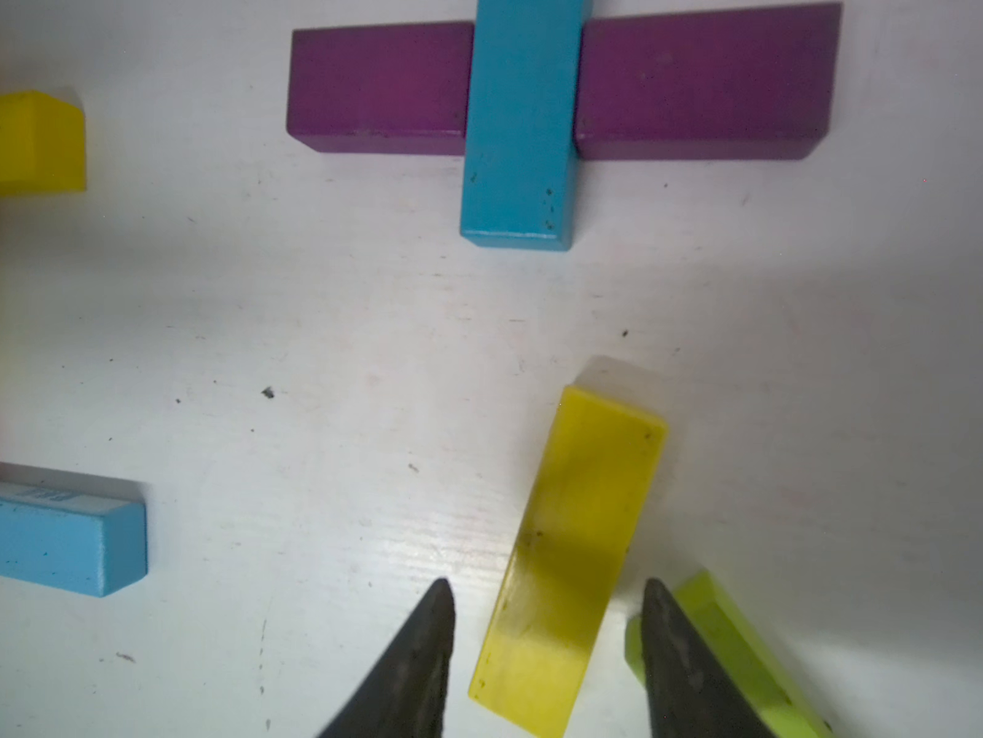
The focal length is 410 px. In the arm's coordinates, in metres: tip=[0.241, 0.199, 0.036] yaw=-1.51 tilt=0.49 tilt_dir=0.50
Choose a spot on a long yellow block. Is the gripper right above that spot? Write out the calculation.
Long yellow block: pixel (603, 461)
Spot straight below the gripper: (554, 566)
Error right in the image ≈ 0.013 m
Error up in the image ≈ 0.026 m
Image right, in the arm's axes = (cos(yaw), sin(yaw)) = (cos(-1.51), sin(-1.51)) = (0.061, -0.998)
Image up, in the arm's axes = (-sin(yaw), cos(yaw)) = (0.998, 0.061)
Move = error right · image right + error up · image up = 0.013 · (0.061, -0.998) + 0.026 · (0.998, 0.061) = (0.027, -0.011) m
Target = tip + move = (0.241, 0.199) + (0.027, -0.011) = (0.268, 0.188) m
Distance to move = √(0.027² + (-0.011)²) = 0.029 m
Lined up (within 0.02 m)? 0.029 ≥ 0.02, so no
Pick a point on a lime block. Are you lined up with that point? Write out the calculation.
Lime block: pixel (731, 633)
Spot straight below the gripper: (554, 566)
Error right in the image ≈ 0.044 m
Error up in the image ≈ -0.011 m
Image right, in the arm's axes = (cos(yaw), sin(yaw)) = (cos(-1.51), sin(-1.51)) = (0.061, -0.998)
Image up, in the arm's axes = (-sin(yaw), cos(yaw)) = (0.998, 0.061)
Move = error right · image right + error up · image up = 0.044 · (0.061, -0.998) + (-0.011) · (0.998, 0.061) = (-0.008, -0.045) m
Target = tip + move = (0.241, 0.199) + (-0.008, -0.045) = (0.233, 0.154) m
Distance to move = √((-0.008)² + (-0.045)²) = 0.046 m
Lined up (within 0.02 m)? 0.046 ≥ 0.02, so no
